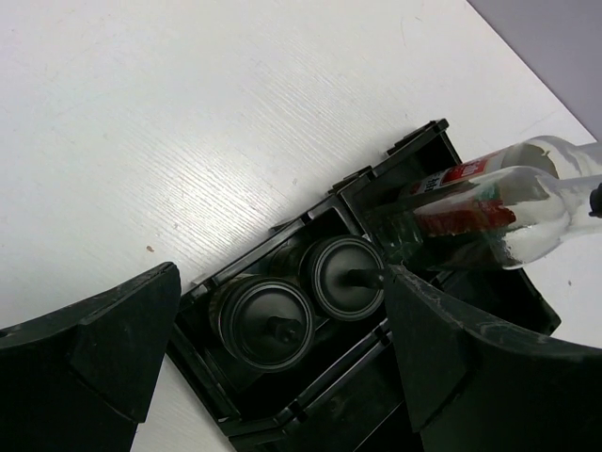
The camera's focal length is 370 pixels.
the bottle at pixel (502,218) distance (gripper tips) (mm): 177
